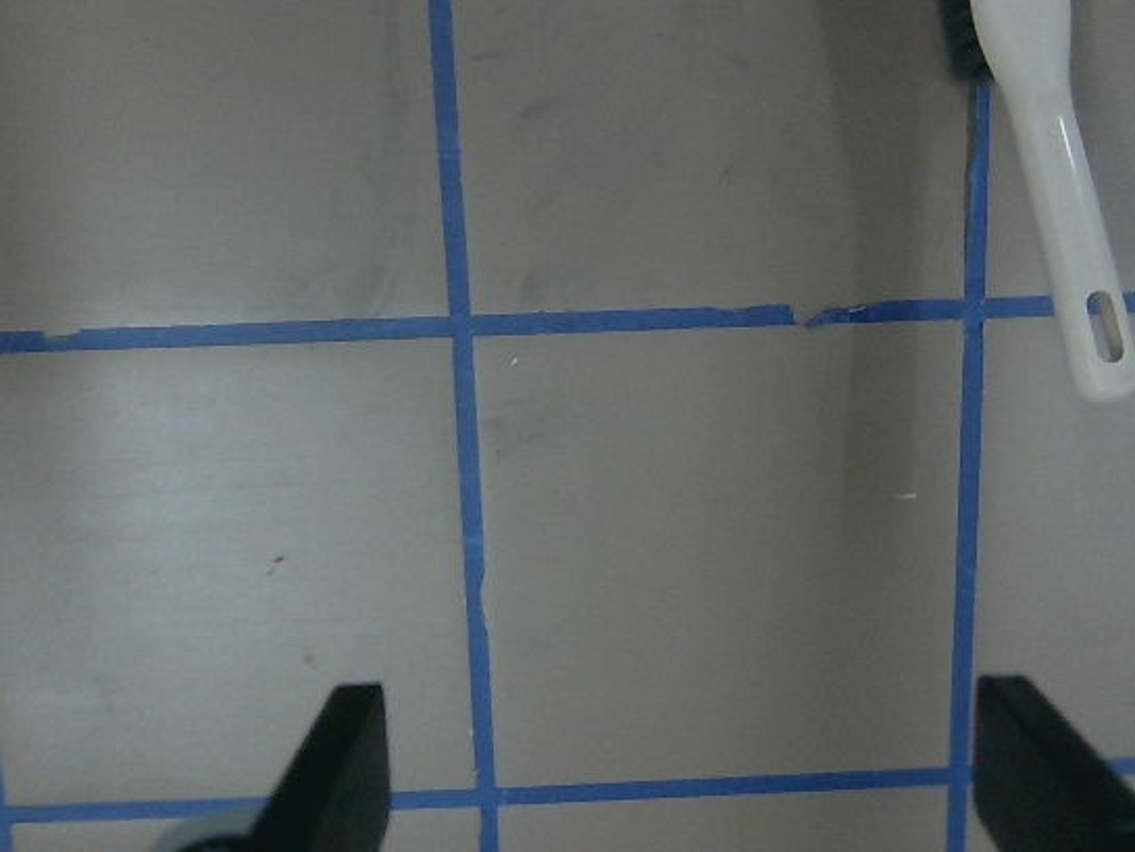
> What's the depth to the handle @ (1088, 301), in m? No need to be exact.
roughly 0.38 m
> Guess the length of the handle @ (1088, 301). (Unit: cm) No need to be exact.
roughly 12 cm
